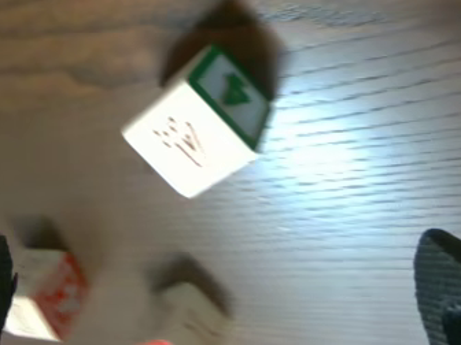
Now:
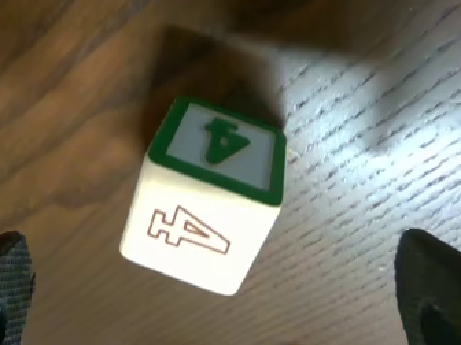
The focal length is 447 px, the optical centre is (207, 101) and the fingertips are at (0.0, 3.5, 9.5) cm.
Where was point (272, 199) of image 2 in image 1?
[253, 146]
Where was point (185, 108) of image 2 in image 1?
[216, 56]
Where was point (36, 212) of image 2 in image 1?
[46, 73]
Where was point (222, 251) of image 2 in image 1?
[199, 164]
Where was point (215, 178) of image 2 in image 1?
[223, 115]
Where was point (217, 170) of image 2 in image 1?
[225, 110]
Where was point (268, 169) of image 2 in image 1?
[256, 125]
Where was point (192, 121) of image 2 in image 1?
[219, 68]
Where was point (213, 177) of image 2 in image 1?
[222, 114]
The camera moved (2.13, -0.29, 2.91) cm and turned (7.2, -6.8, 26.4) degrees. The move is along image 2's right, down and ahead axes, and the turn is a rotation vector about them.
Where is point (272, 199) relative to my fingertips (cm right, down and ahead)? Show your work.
In image 1: (253, 146)
Lens distortion: small
Without the rotation = (253, 146) rotated by (-7.2, 6.8, -26.4) degrees = (336, 165)
Disparity in x = 336 - 272 = 64 px
Pixels from centre = 336 - 207 = 129 px
Depth = (focal length * move right - pixels from centre * move ahead) / disparity = (447 * 2.13 - 129 * 2.91) / 64 = (952.11 - 375.39) / 64 = 576.72 / 64 = 9.0 cm
Right of the camera = (x - centre x) * depth / focal length = (272 - 207) * 9.0 / 447 = 1.3 cm
Down from the camera = (y - centre y) * depth / focal length = (199 - 101) * 9.0 / 447 = 2.0 cm
Offset = (right, down, depth) - fingertips = (1.3, 2.0, 9.0) - (0.0, 3.5, 9.5) = (1.3, -1.5, -0.5) cm
If I closed now, would that point be between the fingertips? maybe
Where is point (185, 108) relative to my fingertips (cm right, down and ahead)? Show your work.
In image 1: (216, 56)
Lens distortion: small
Without the rotation = (216, 56) rotated by (-7.2, 6.8, -26.4) degrees = (259, 99)
Disparity in x = 259 - 185 = 74 px
Pixels from centre = 259 - 207 = 52 px
Depth = (focal length * move right - pixels from centre * move ahead) / disparity = (447 * 2.13 - 52 * 2.91) / 74 = (952.11 - 151.32) / 74 = 800.79 / 74 = 10.8 cm
Right of the camera = (x - centre x) * depth / focal length = (185 - 207) * 10.8 / 447 = -0.5 cm
Down from the camera = (y - centre y) * depth / focal length = (108 - 101) * 10.8 / 447 = 0.2 cm
Offset = (right, down, depth) - fingertips = (-0.5, 0.2, 10.8) - (0.0, 3.5, 9.5) = (-0.5, -3.3, 1.3) cm
If I closed now, would that point be between the fingertips? no
